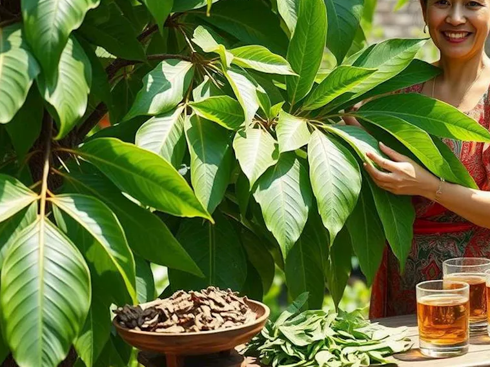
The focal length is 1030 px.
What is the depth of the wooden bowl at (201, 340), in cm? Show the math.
Opposite edges: (119, 335), (270, 312)
Physical size ~ 21.1 cm
Size in the image = sqrt((270 - 119)**2 + (335 - 312)**2) = 153 px
Distance = focal length * physical size / size in the image = 1030 * 21.1 / 153 = 142.0 cm
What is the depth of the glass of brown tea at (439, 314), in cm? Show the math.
Opposite edges: (442, 279), (442, 358)
Physical size ~ 12.2 cm
Size in the image = 358 - 279 = 79 px
Distance = focal length * physical size / size in the image = 1030 * 12.2 / 79 = 159.1 cm
